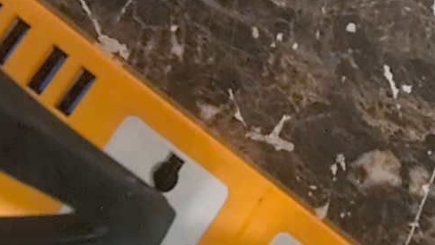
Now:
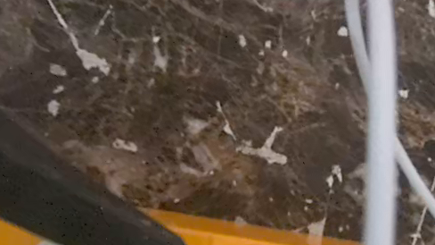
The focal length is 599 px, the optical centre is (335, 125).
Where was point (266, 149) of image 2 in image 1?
[275, 136]
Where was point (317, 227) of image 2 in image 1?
[321, 212]
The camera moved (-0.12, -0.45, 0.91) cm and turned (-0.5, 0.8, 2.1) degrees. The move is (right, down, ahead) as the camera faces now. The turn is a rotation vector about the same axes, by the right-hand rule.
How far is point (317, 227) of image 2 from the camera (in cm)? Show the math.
Match in image 1: (321, 212)
Lens distortion: small, but non-square pixels can throw off triangulation
Depth ≈ 18.3 cm
